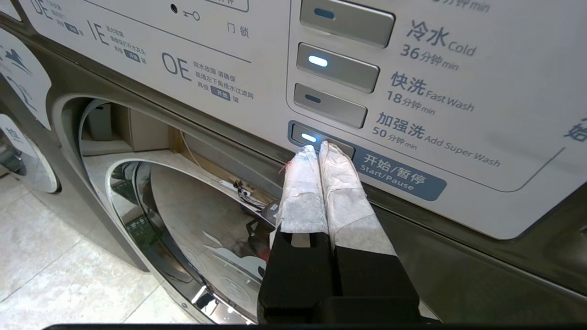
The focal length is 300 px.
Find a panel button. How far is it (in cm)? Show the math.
Pixel: (355, 74)
Opposite edges: (297, 54), (376, 80)
Size in the image = √((376 - 297)² + (80 - 54)²) = 83 px
Real size ≈ 2.8 cm
Distance = focal length × real size / size in the image = 300 × 2.8 / 83 = 10.1 cm
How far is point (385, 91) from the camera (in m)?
0.097
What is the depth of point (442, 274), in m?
0.151
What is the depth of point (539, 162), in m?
0.089
